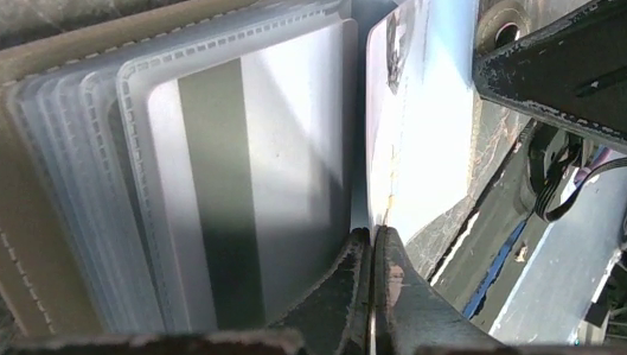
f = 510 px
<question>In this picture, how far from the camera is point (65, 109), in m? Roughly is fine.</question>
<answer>0.08 m.</answer>
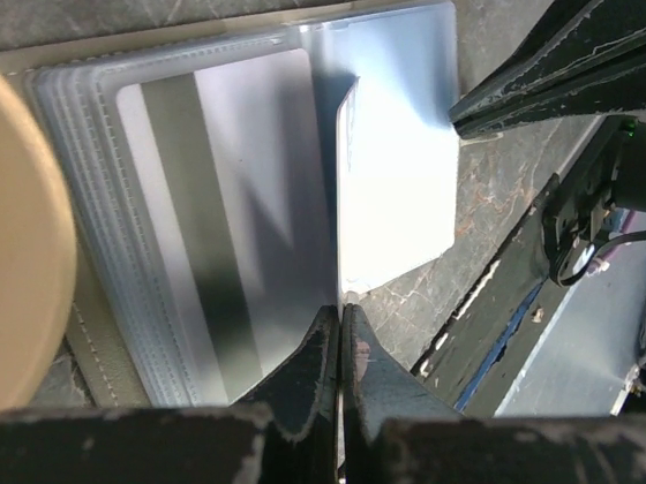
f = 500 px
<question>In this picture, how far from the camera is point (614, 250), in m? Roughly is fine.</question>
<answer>0.43 m.</answer>
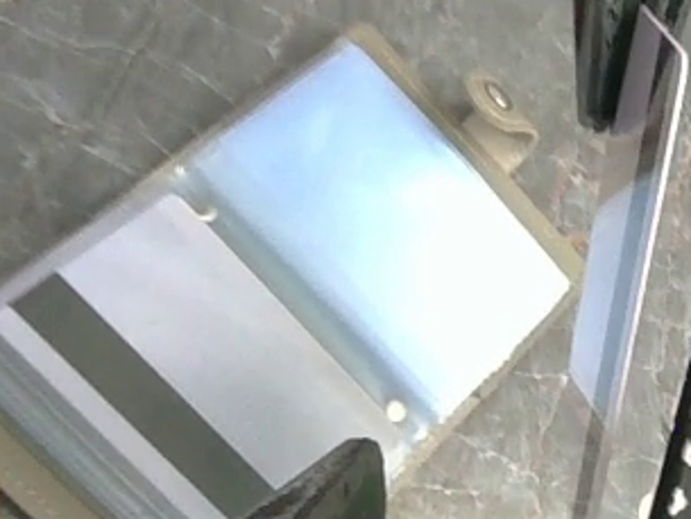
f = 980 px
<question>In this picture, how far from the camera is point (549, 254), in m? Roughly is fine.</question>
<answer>0.29 m.</answer>
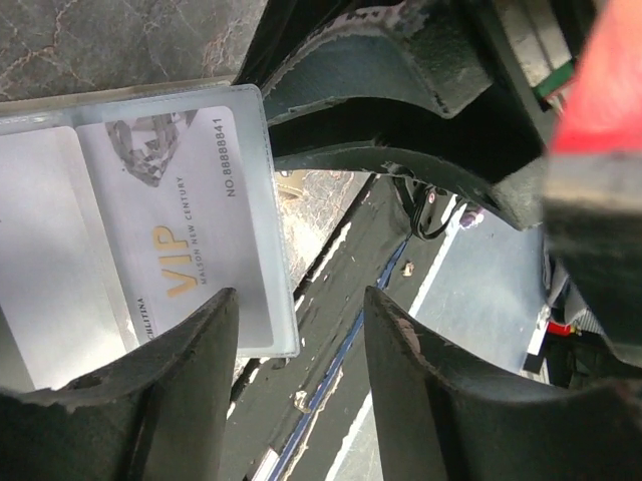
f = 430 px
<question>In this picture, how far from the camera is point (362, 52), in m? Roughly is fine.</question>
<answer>0.08 m.</answer>
